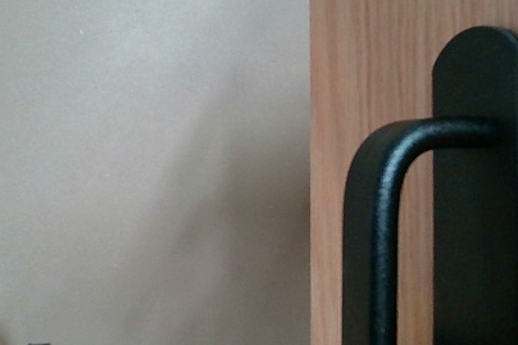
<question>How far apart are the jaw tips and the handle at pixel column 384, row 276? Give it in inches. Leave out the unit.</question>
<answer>3</answer>
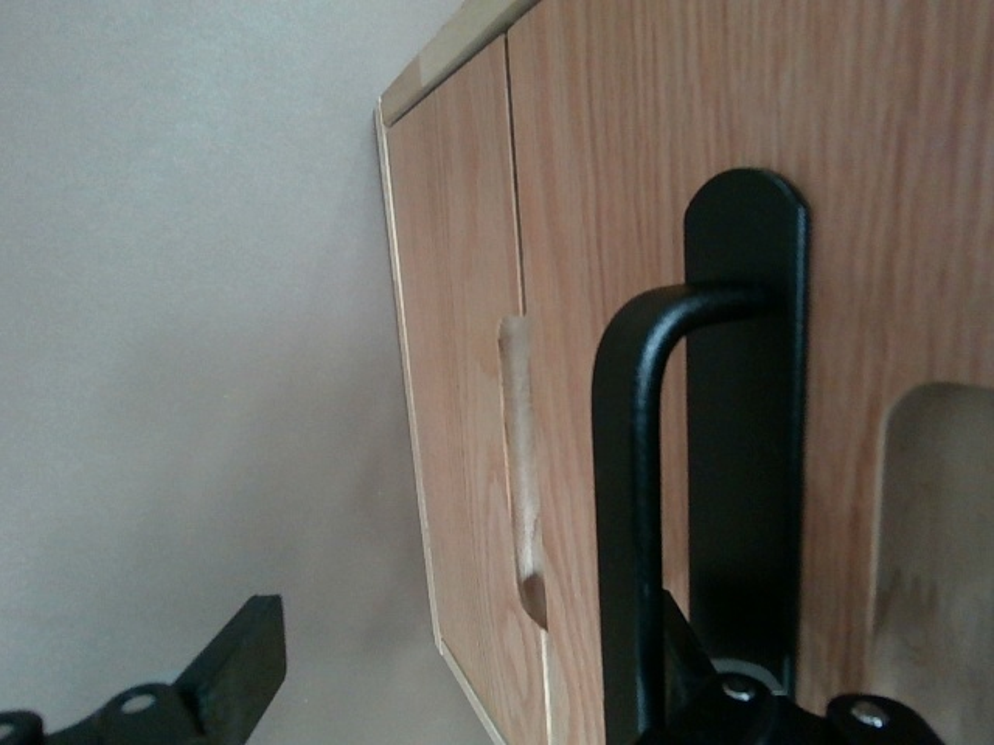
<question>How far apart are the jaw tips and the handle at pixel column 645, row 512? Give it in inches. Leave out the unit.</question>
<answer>3</answer>
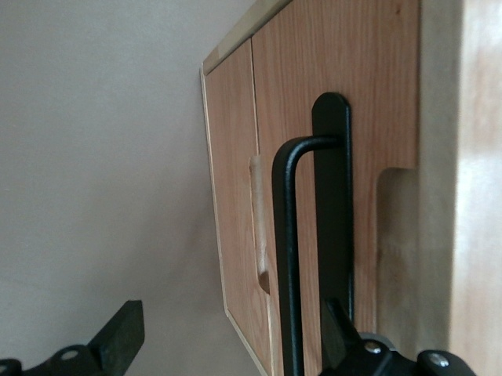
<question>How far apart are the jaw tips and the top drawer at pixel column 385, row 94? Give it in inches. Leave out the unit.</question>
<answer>5</answer>
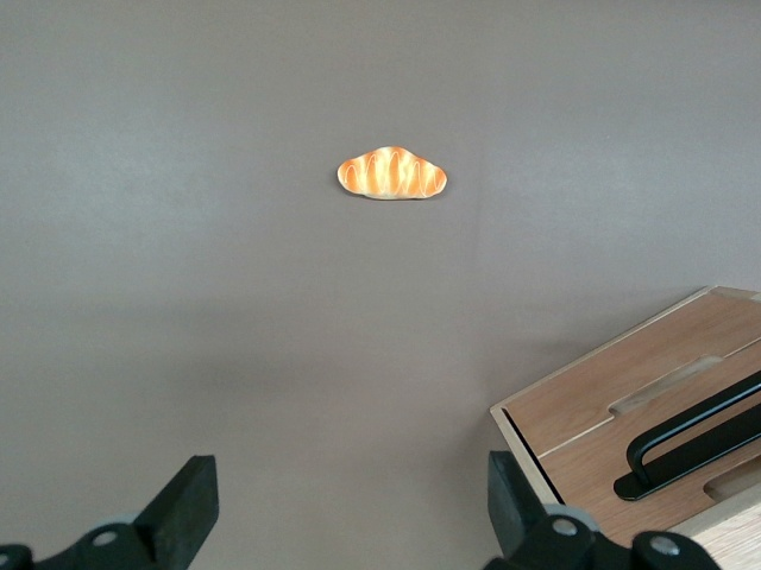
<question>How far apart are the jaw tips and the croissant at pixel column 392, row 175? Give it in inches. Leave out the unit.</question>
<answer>18</answer>
